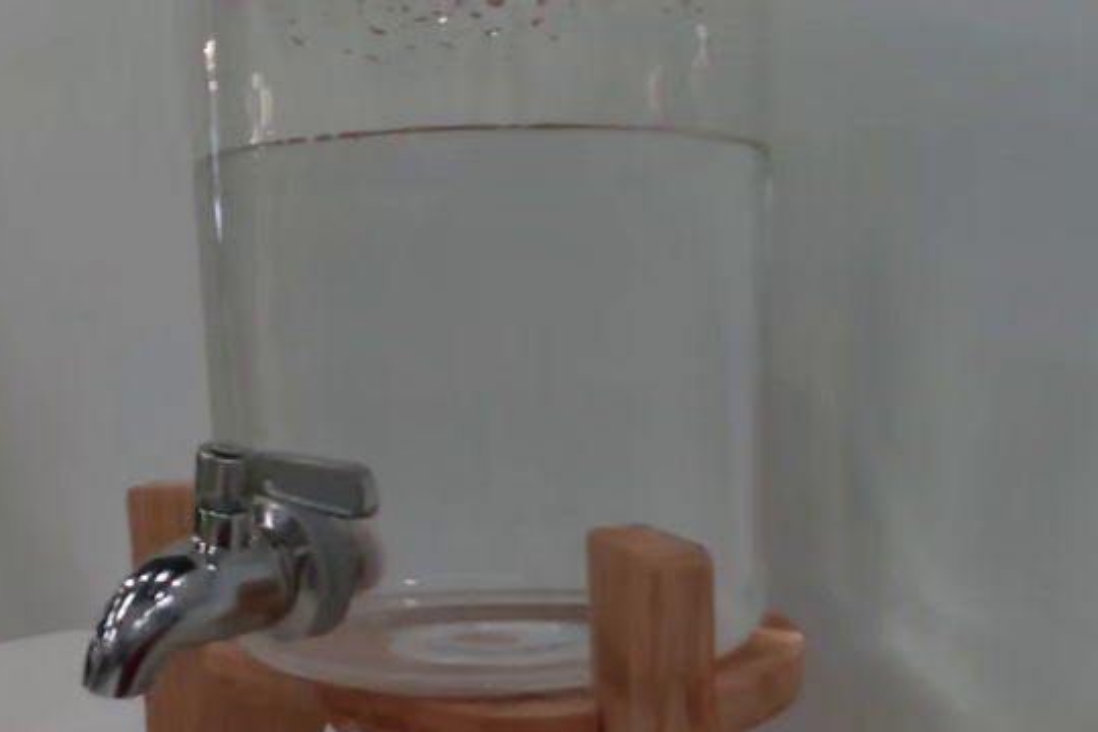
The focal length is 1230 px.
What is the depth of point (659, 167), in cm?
28.6
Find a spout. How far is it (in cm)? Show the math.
Position in the image: (196, 594)
Edge pixels: (89, 656), (280, 557)
Span in pixels = √((280 − 89)² + (656 − 557)²) = 215 px
True span ≈ 4.7 cm
Depth = focal length × true span ÷ span in pixels = 1230 × 4.7 ÷ 215 = 26.9 cm
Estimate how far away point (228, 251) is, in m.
0.31
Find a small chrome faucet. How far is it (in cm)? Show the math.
Position in the image: (273, 560)
Edge pixels: (173, 546), (321, 634)
Span in pixels = √((321 − 173)² + (634 − 546)²) = 172 px
True span ≈ 4.1 cm
Depth = focal length × true span ÷ span in pixels = 1230 × 4.1 ÷ 172 = 29.3 cm
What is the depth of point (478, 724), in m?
0.28
